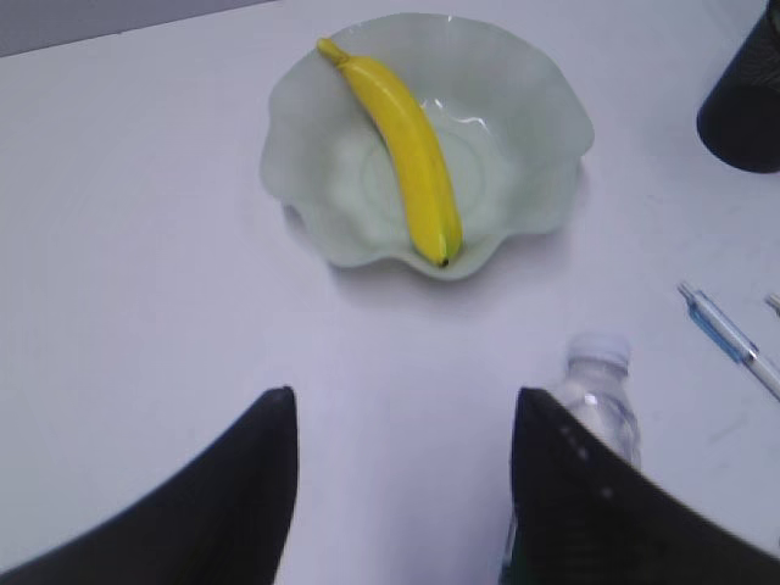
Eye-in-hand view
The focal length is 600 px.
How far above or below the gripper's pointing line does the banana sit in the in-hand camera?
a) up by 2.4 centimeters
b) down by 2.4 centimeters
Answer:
a
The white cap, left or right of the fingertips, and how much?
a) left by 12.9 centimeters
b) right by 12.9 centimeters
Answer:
b
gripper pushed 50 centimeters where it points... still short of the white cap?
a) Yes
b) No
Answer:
b
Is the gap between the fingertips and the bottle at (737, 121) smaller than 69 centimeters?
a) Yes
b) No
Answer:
a
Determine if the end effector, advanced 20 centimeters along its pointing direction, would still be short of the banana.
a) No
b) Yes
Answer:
b
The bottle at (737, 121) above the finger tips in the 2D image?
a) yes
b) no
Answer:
a
